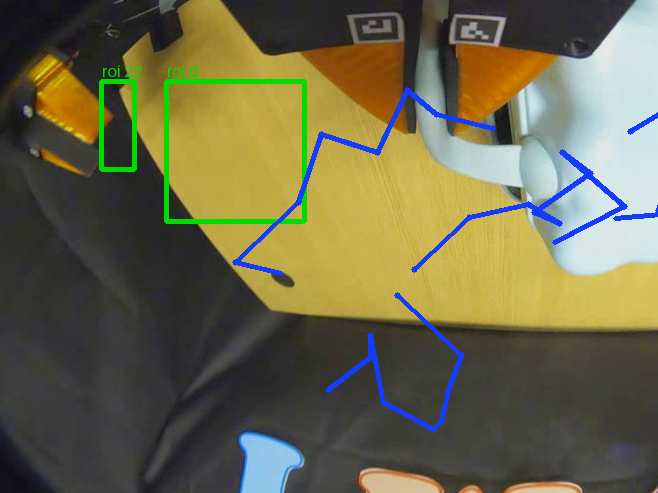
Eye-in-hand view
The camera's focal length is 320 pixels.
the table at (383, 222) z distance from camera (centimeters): 42.4
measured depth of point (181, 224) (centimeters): 91.8
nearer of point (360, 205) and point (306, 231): point (360, 205)
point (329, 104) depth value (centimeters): 32.1
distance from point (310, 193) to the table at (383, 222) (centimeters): 11.2
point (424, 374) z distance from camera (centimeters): 49.8
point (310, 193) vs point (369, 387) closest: point (310, 193)
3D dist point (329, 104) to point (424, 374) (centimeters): 50.0
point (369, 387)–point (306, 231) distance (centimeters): 33.4
